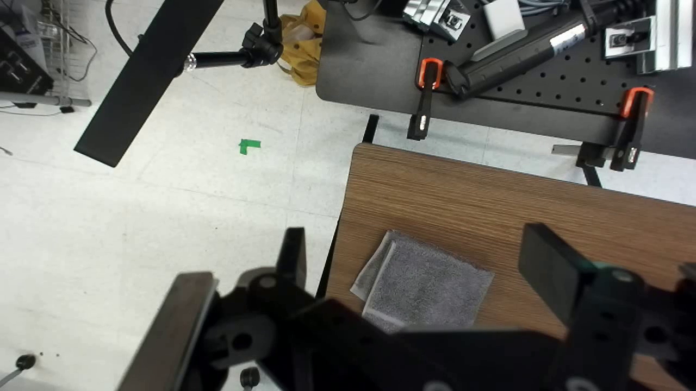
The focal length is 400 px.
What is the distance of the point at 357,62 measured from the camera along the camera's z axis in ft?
1.972

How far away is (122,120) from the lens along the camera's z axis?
0.312 m

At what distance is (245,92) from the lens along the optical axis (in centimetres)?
144.5

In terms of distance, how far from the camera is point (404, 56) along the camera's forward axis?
588mm

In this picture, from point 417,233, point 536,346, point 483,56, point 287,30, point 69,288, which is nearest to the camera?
point 536,346

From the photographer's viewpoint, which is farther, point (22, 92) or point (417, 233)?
point (22, 92)

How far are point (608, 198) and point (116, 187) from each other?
1643 millimetres

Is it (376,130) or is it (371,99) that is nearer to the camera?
(371,99)

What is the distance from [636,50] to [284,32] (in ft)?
2.940

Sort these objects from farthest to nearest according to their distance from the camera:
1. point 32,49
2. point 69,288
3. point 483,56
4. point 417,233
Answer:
point 69,288
point 32,49
point 417,233
point 483,56

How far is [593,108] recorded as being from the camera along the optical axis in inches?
21.20

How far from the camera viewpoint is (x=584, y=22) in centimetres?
49.9

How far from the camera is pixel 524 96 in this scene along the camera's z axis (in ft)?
1.805

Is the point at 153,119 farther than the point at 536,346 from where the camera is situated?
Yes

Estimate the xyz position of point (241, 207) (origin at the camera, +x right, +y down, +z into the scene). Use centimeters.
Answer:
(-41.1, 4.2, 153.0)

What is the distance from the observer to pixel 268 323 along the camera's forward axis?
0.107m

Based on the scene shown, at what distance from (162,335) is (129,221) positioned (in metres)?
1.729

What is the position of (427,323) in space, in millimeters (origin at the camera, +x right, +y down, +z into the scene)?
(120, 195, 612)

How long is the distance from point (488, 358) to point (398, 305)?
539 mm

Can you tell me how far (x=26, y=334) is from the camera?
5.772ft

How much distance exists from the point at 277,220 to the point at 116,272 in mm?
732

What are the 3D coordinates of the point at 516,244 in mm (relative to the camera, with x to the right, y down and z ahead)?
(257, 73, 613)

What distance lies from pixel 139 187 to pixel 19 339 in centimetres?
94.3
